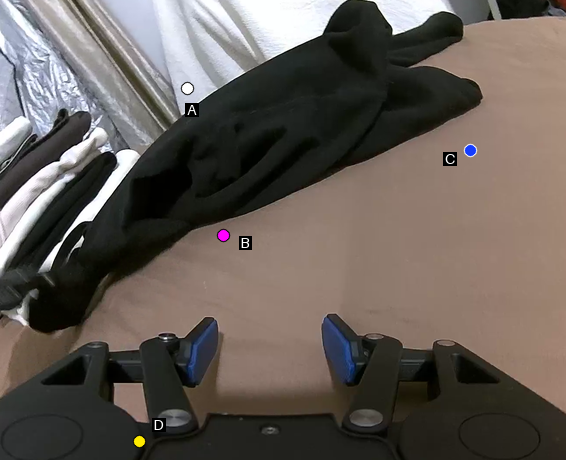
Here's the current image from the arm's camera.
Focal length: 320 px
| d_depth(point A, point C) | 27.7 inches |
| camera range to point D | 1.7 inches |
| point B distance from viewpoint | 9.6 inches |
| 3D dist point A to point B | 31.9 inches |
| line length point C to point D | 8.6 inches |
